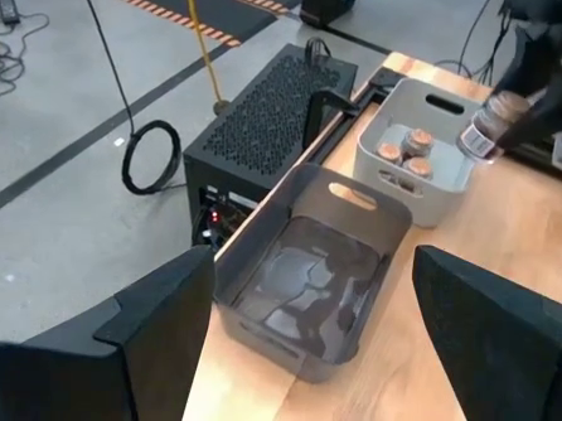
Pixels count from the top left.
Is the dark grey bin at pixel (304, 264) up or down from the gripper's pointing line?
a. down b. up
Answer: a.
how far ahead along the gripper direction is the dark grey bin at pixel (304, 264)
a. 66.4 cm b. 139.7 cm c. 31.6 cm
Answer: c.
